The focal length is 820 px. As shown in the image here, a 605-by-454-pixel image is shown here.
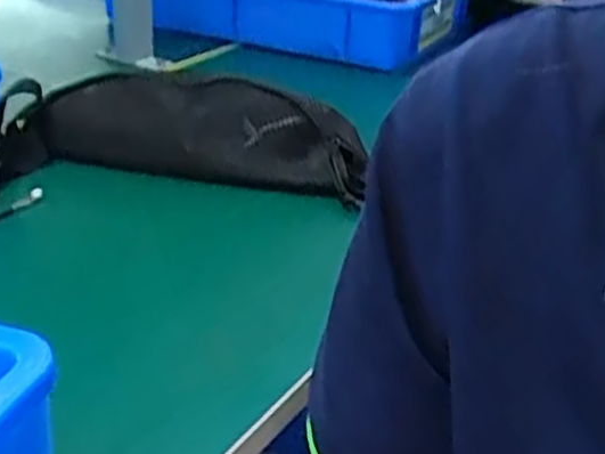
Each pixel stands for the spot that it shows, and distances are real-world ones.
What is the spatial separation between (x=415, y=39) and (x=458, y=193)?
2.187ft

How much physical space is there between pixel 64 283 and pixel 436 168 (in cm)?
38.8

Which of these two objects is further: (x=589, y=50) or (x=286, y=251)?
(x=286, y=251)

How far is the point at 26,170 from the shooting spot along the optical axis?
634 millimetres

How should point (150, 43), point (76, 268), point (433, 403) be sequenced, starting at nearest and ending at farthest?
point (433, 403) → point (76, 268) → point (150, 43)

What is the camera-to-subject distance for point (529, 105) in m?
0.28

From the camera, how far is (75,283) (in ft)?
1.99

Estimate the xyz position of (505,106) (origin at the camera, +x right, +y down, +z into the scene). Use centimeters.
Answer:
(7.0, -4.2, 28.4)

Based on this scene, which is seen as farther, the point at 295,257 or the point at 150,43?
the point at 150,43

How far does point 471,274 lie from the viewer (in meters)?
0.28

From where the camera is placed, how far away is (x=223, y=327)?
630 mm

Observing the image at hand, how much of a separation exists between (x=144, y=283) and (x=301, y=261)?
0.12m

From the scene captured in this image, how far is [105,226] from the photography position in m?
0.61

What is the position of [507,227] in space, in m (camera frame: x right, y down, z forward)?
(0.069, 0.000, 0.277)

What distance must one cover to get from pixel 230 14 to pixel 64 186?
0.42 meters

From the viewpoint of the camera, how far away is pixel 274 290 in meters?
0.64

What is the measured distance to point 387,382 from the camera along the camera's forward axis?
34.0 centimetres

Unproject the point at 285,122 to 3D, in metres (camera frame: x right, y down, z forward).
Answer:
(-0.013, -0.081, 0.635)

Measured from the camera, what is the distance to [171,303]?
0.63 metres

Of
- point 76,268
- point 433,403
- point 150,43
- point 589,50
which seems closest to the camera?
point 589,50

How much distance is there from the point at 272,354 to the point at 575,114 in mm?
415

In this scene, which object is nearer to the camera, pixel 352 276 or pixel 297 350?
pixel 352 276

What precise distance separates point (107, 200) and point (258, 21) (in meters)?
0.43
